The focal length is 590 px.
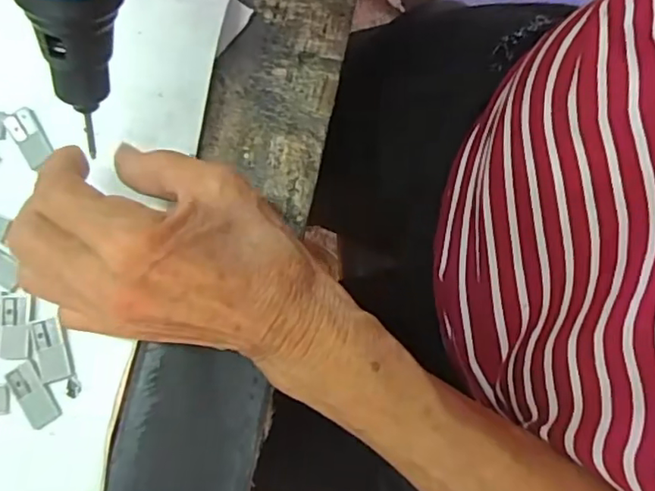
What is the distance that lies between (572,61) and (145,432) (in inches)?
9.37

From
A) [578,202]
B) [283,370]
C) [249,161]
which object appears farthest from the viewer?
[249,161]

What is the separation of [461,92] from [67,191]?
0.857 ft

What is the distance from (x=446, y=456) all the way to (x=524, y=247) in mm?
108

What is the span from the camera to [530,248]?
27.8cm

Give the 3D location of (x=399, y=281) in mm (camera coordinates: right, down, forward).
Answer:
(56, 28, 462)

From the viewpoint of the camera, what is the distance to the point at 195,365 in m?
0.245

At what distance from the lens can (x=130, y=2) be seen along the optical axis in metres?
0.277

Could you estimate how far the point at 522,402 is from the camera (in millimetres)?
270

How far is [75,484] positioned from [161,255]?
0.117m

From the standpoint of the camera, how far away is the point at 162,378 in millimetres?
244

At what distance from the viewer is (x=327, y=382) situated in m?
0.223

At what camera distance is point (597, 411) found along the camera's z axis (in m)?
0.229

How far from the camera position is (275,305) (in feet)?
0.675

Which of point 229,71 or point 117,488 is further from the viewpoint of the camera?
point 229,71

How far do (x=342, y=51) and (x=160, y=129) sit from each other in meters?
0.098

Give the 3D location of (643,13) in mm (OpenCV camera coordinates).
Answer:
(117, -86, 227)

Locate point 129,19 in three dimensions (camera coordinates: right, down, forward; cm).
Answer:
(-9.5, -10.8, 27.5)

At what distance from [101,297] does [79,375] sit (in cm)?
7.4

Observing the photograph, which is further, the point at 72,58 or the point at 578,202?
the point at 578,202

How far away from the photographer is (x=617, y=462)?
0.715 feet

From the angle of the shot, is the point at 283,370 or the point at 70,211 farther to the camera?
the point at 283,370

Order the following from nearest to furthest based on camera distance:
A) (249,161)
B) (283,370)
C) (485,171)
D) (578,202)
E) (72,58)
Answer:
1. (72,58)
2. (283,370)
3. (578,202)
4. (249,161)
5. (485,171)
